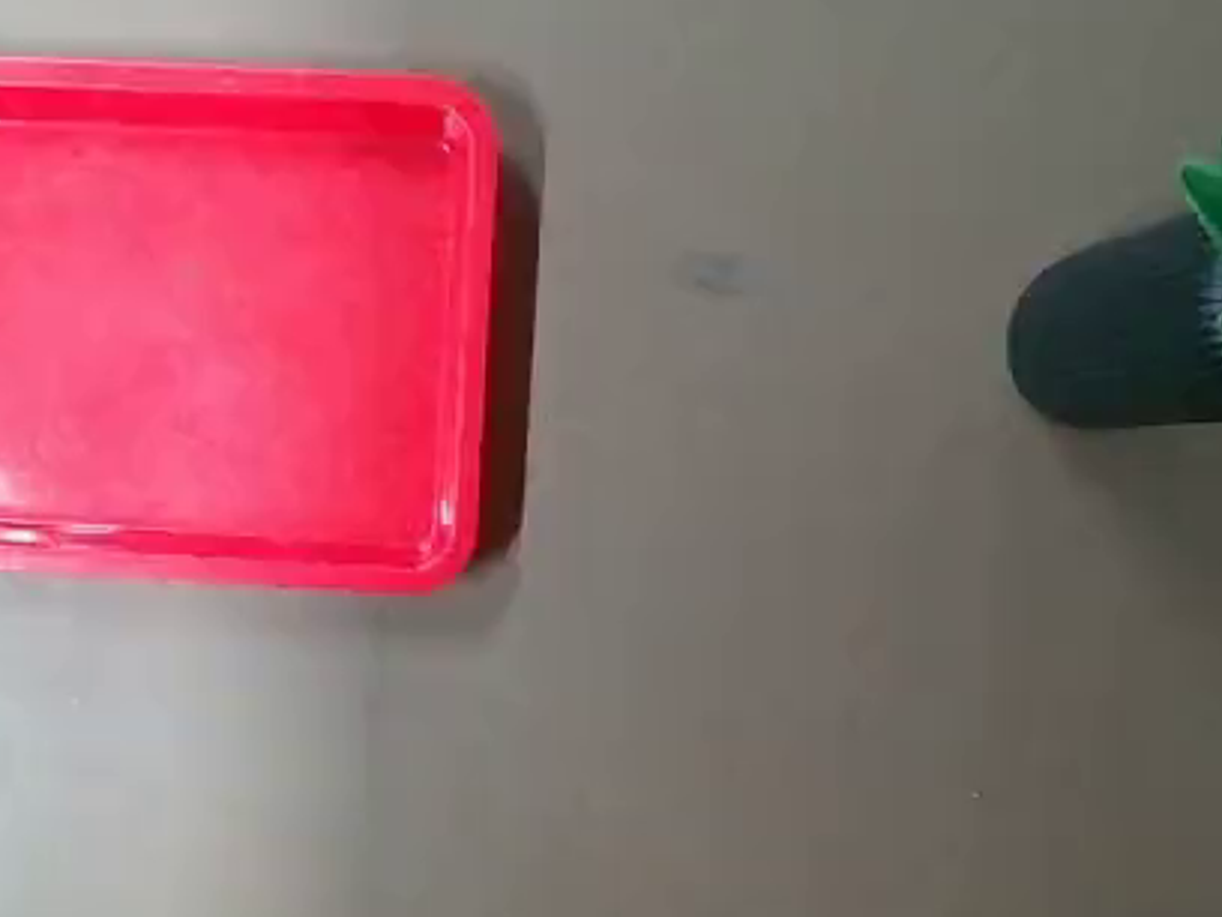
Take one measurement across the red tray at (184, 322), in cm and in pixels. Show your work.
Physical size ≈ 26.3 cm
Edge pixels: (178, 580), (204, 65)
Size in the image = √((204 − 178)² + (580 − 65)²) = 516 px
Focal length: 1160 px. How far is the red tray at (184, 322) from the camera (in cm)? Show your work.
Distance = focal length × physical size / size in the image = 1160 × 26.3 / 516 = 59.1 cm
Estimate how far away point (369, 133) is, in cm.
61.3
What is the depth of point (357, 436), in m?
0.64
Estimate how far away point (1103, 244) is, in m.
0.57
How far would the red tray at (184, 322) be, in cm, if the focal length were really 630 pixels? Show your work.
Distance = focal length × physical size / size in the image = 630 × 26.3 / 516 = 32.1 cm
